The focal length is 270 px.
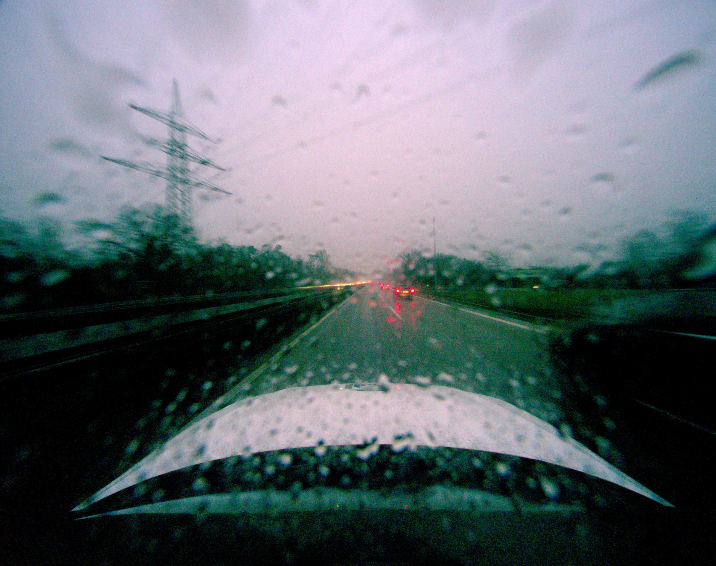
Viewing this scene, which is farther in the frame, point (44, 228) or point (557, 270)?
point (44, 228)

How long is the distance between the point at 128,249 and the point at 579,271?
60386 millimetres

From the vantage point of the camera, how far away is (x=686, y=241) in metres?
35.4

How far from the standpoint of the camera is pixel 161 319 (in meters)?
4.66

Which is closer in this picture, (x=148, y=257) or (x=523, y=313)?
(x=523, y=313)

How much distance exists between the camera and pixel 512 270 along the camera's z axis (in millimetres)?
13608

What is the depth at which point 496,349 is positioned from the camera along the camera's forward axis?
6097 millimetres

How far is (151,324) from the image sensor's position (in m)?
4.66

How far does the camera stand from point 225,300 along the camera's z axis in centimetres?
643

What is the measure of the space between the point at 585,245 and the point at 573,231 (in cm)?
84

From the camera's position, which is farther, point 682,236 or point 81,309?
point 682,236

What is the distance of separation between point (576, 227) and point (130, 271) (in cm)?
4907

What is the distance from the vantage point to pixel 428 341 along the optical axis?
22.8ft

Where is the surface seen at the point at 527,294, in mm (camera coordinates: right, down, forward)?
(12677, 1004, 20623)

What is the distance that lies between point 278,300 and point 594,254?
1445 cm

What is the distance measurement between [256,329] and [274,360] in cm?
367

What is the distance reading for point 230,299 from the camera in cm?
675

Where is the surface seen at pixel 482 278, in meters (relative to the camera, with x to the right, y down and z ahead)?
(6.33, -0.15, 14.22)

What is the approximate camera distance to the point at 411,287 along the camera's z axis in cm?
2340

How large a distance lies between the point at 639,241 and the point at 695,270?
7826mm

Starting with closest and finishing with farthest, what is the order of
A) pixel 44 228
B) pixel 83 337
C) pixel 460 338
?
pixel 83 337, pixel 460 338, pixel 44 228

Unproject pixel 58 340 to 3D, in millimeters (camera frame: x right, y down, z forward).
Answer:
(-3600, 693, 3168)

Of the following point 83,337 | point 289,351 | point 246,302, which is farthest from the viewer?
point 246,302
